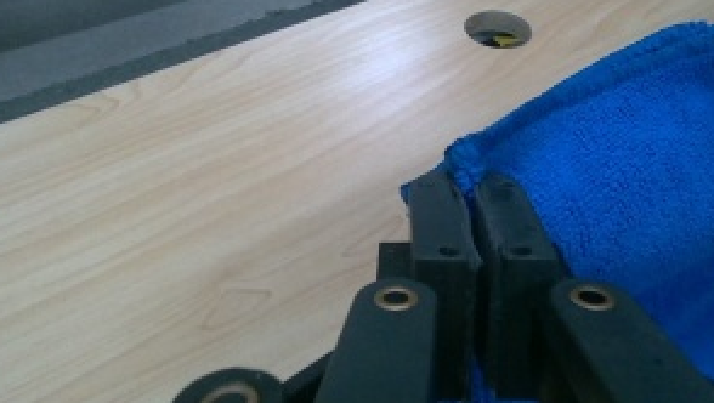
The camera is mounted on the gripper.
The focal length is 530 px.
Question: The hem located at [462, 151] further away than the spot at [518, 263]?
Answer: yes

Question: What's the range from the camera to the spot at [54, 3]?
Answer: The camera is 58.7 inches from the spot at [54, 3].

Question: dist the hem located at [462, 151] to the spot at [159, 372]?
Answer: It's about 6.7 inches.

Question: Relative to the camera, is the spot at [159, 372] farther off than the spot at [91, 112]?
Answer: no

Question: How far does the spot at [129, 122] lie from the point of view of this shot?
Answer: That's 12.6 inches.

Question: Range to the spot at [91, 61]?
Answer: Somewhere near 51.9 inches.

